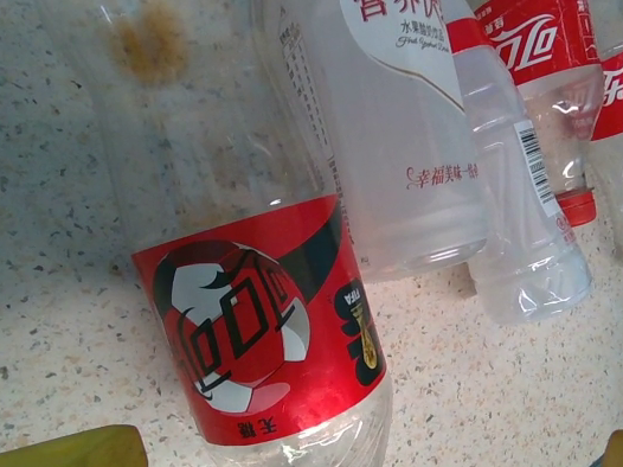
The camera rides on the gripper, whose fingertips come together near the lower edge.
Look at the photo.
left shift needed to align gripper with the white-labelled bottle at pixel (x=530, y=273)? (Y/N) N.
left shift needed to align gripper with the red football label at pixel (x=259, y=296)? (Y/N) Y.
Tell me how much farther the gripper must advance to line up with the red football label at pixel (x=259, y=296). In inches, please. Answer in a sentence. Counting only the direction the gripper points, the red football label at pixel (x=259, y=296) is ahead of the jaw tips by 1.8 in.
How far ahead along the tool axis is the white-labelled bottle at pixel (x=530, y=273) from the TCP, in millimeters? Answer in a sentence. The along-axis distance from the fingertips to the white-labelled bottle at pixel (x=530, y=273) works out to 126 mm.
